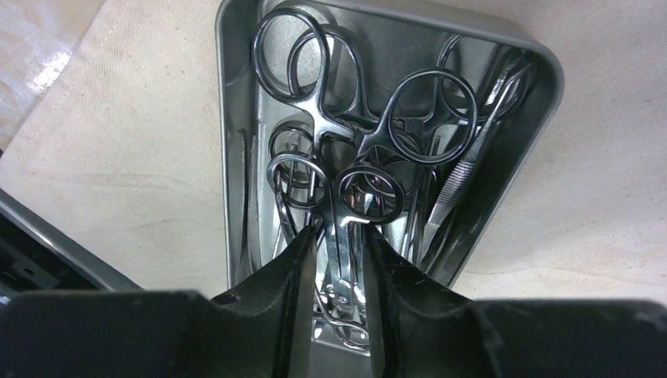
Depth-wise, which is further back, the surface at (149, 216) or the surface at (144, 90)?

the surface at (149, 216)

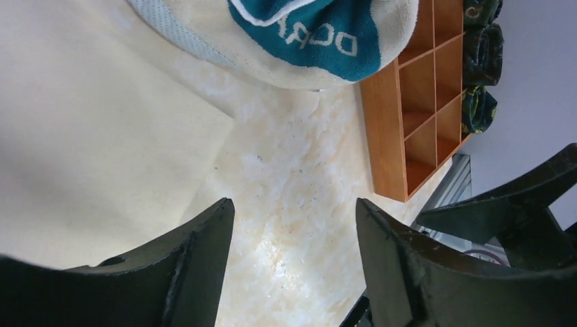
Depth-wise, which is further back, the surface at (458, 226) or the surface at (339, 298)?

the surface at (339, 298)

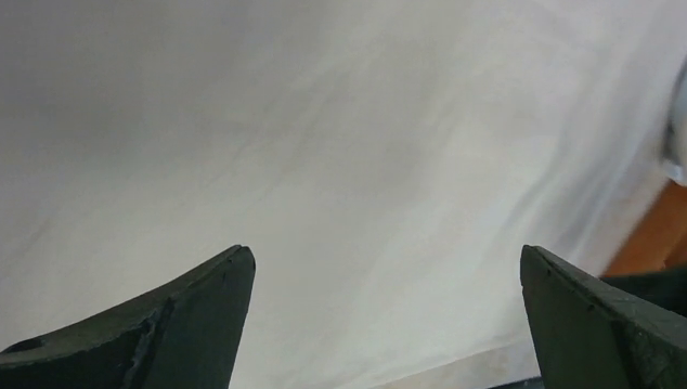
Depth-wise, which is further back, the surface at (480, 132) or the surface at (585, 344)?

the surface at (480, 132)

